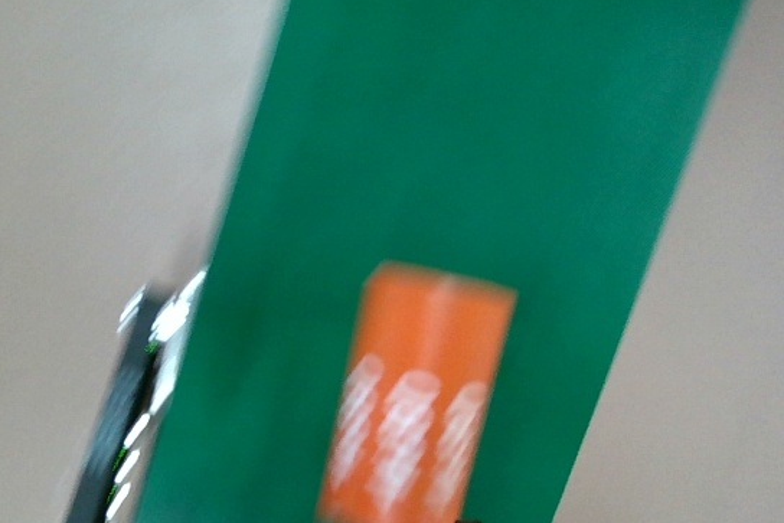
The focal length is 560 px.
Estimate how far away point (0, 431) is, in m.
0.26
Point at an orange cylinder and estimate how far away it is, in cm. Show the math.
Position in the image: (430, 332)
Edges: (342, 399), (479, 434)
Span in the image = √((479 − 342)² + (434 − 399)²) = 141 px
Actual span ≈ 4.7 cm
Distance = focal length × actual span / span in the image = 560 × 4.7 / 141 = 18.7 cm
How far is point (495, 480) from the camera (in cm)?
20.1
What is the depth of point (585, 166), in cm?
18.8
